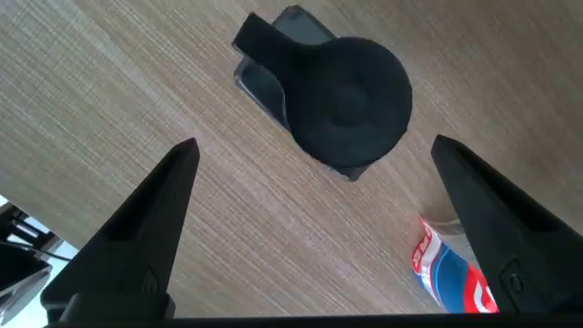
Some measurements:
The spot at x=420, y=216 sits 224mm from the camera.
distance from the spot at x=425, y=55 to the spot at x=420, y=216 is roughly 116mm
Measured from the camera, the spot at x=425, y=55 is 197mm away.
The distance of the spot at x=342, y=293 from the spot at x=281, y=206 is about 91mm.
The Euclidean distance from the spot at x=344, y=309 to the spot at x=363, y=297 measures 19mm.
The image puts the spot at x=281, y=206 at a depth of 216mm.
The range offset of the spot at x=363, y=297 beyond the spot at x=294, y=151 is 34mm.
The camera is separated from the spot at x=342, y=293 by 239mm.
